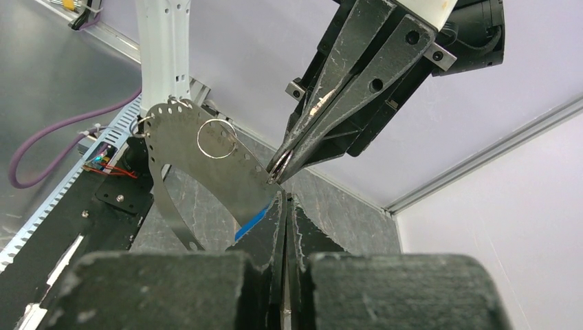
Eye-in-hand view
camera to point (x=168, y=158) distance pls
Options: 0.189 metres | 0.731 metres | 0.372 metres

0.189 metres

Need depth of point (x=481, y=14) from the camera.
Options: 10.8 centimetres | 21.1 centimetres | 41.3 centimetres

21.1 centimetres

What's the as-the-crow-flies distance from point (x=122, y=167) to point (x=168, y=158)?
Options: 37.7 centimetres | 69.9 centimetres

37.7 centimetres

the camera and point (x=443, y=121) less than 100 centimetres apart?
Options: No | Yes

Yes

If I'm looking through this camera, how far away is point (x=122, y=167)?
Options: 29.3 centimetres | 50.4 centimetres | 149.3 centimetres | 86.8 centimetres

50.4 centimetres

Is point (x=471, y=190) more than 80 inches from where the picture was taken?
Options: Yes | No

No

